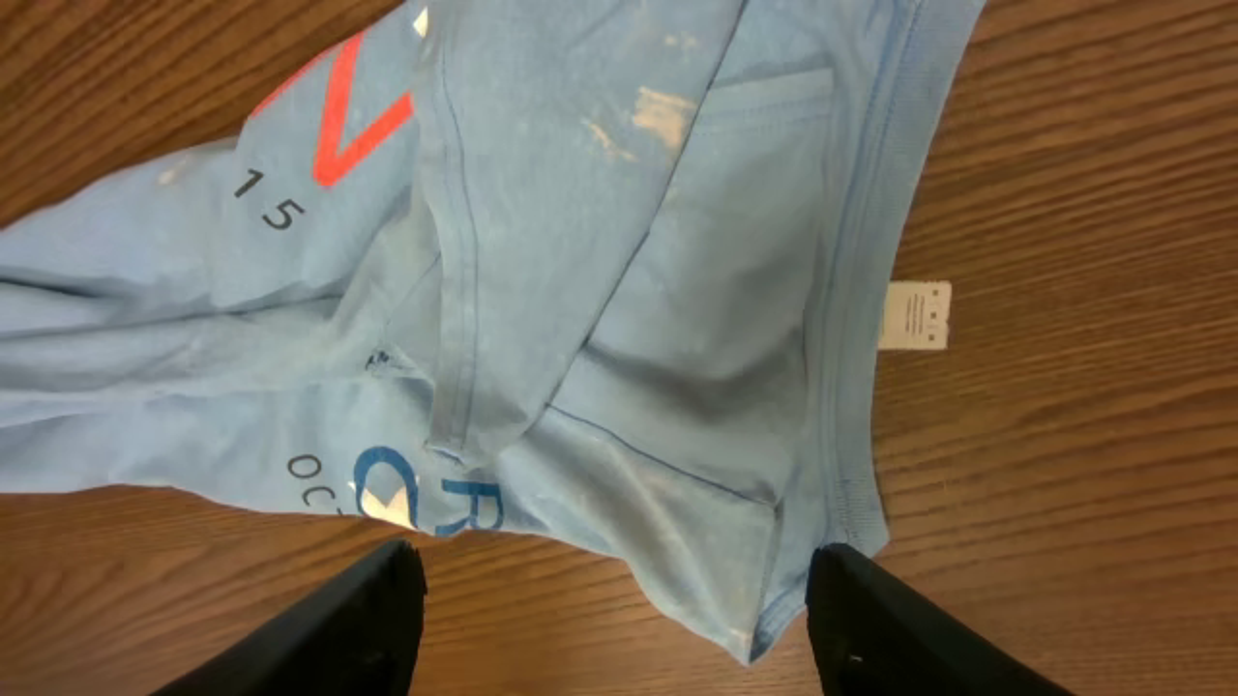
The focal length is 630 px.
how wide would u say the small white label at pixel 917,300 is
Give it in mm. Answer in a sentence.
The breadth of the small white label at pixel 917,300 is about 23 millimetres.
From where this photo was taken, how far away is the cloth, in mm? Answer in a sentence.
Relative to the camera, the cloth sits at a depth of 259 millimetres.
Work out how far the small white label at pixel 917,300 is from the camera's viewpoint. Give it in mm. Answer in a sentence.
From the lens, the small white label at pixel 917,300 is about 234 millimetres away.
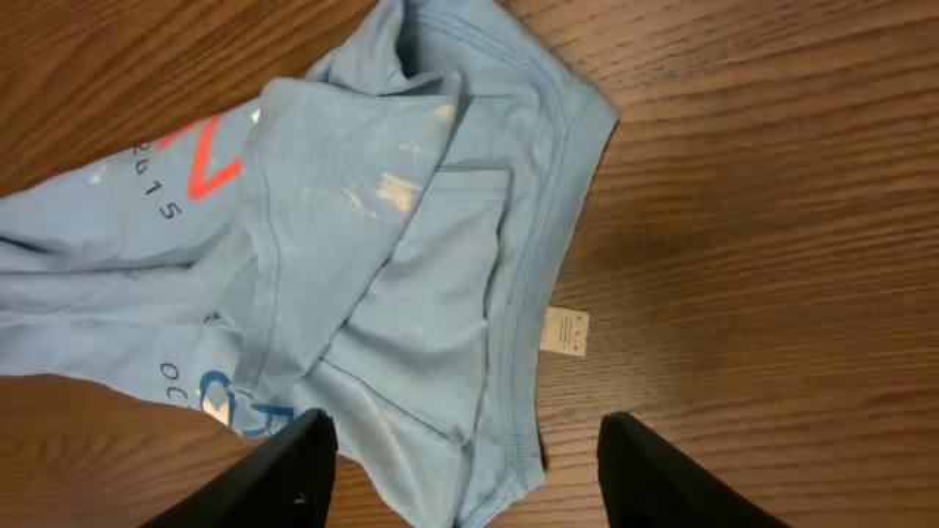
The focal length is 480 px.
From where this photo was taken, how far away is the small white label at pixel 565,324, in mm? Answer in a sentence.
Relative to the camera, the small white label at pixel 565,324 sits at a depth of 258 millimetres.
Work out how far the blue cloth is from the camera's viewpoint. Give it in mm. Answer in a sentence.
From the lens, the blue cloth is about 280 millimetres away.
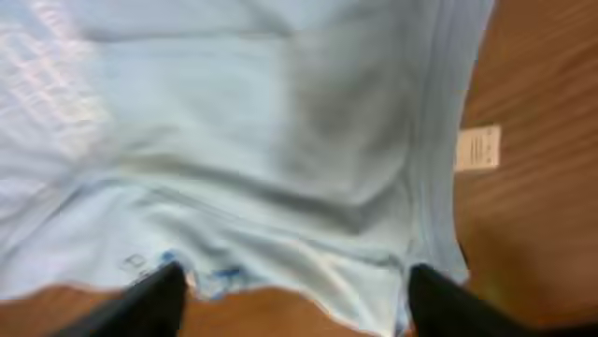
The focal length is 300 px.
From where this photo was taken, how far away is the small white label, in mm? Answer in a sentence.
Relative to the camera, the small white label sits at a depth of 173 millimetres.
Work out how far the cloth is from the camera's viewpoint. Give it in mm. Answer in a sentence.
From the lens, the cloth is about 194 millimetres away.
